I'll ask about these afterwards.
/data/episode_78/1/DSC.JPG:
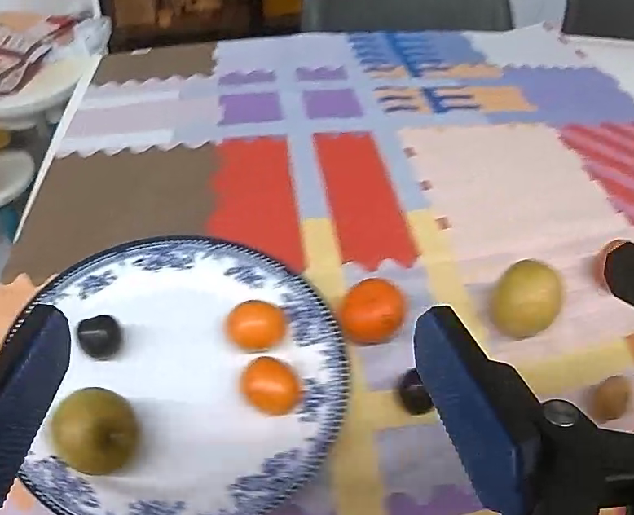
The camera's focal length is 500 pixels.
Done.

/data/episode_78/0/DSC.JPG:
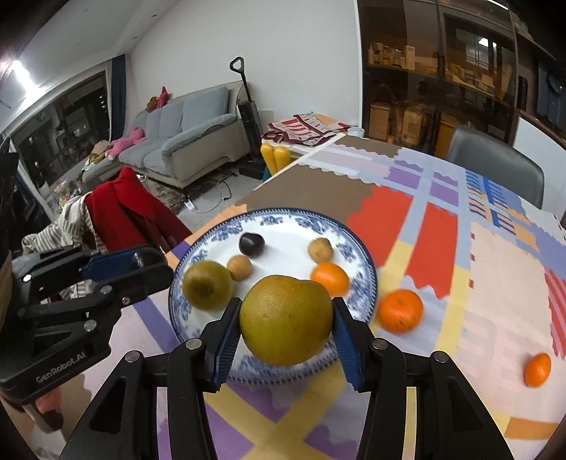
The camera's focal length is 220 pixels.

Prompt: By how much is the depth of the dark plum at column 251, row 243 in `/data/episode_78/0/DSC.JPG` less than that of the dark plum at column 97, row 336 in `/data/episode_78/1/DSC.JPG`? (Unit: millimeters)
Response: 45

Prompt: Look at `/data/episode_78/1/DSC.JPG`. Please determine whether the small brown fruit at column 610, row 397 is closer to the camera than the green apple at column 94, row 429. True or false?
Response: false

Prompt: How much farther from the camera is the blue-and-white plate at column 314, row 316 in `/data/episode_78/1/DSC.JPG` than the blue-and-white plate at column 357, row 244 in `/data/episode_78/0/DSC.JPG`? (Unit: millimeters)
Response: 83

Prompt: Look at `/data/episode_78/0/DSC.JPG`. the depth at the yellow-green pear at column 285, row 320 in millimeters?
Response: 92

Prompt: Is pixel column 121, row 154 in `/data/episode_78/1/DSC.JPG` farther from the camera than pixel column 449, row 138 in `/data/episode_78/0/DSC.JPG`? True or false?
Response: false

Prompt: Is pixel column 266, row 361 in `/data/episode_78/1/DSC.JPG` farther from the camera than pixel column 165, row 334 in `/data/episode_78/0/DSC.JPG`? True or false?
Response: true

